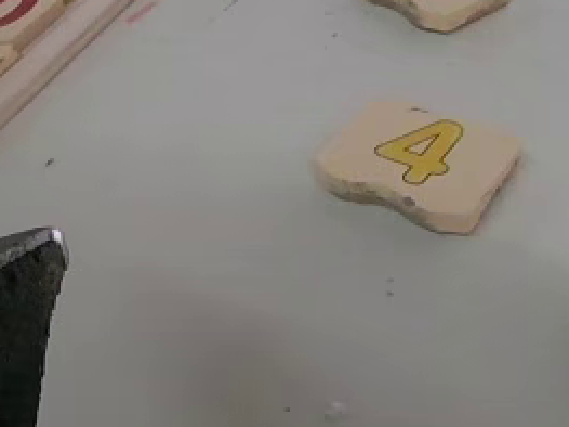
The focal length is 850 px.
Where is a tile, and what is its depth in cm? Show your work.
Pixel: (414, 161)
Opposite edges: (335, 136), (497, 190)
Span in pixels = sqrt((497 - 335)**2 + (190 - 136)**2) = 171 px
Physical span ~ 3.6 cm
Depth = focal length * physical span / span in pixels = 850 * 3.6 / 171 = 17.9 cm
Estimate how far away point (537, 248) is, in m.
0.15
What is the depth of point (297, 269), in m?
0.16
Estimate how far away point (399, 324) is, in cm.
14.4
